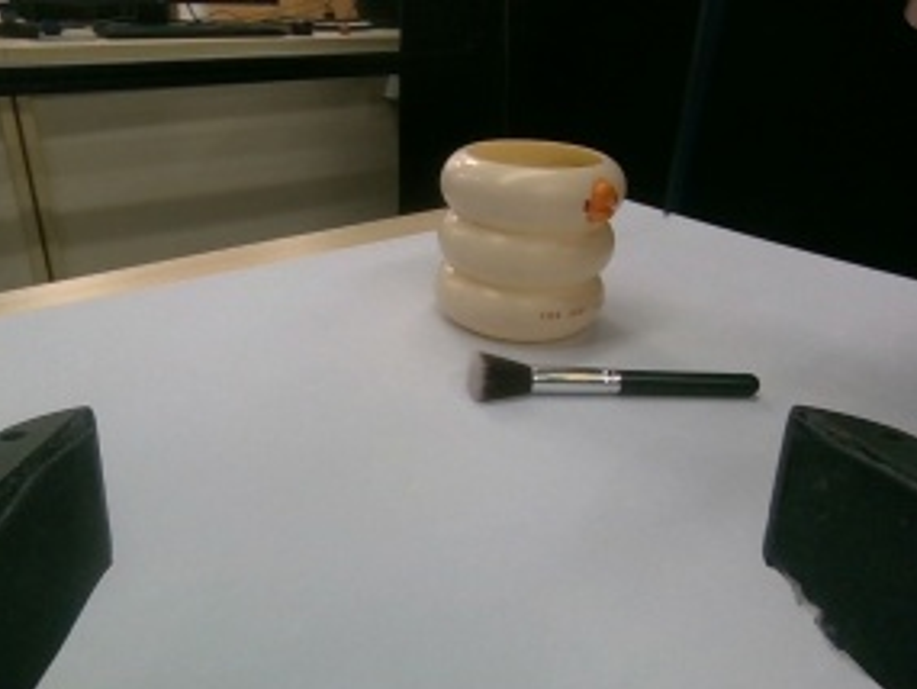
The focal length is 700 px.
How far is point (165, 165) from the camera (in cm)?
157.8
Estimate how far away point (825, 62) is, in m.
0.969
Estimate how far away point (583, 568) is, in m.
0.250
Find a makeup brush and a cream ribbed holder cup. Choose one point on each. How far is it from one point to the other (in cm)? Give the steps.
Makeup brush: at (503, 378), depth ≈ 34.8 cm
Cream ribbed holder cup: at (532, 188), depth ≈ 35.8 cm
Offset in the image plane ≈ 9.9 cm
Depth offset = 35.8 − 34.8 = 1.0 cm
Straight-line distance = √(offset in the image plane² + depth offset²) = √(9.9² + 1.0²) = 10.0 cm
